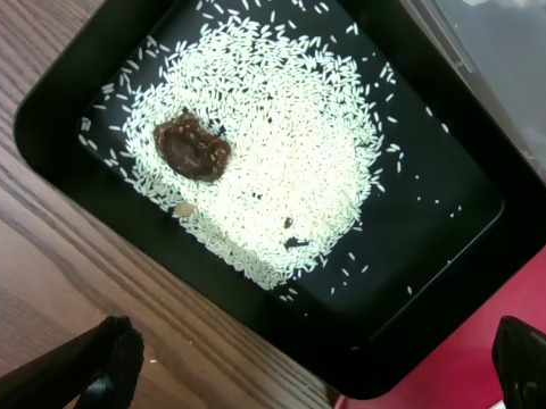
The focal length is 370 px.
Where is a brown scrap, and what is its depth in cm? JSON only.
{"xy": [191, 148], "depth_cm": 19.6}
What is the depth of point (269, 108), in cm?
22.4
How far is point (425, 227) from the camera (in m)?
0.263
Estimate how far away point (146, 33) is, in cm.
20.4
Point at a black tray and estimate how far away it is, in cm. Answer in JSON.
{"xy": [488, 216], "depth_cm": 26.7}
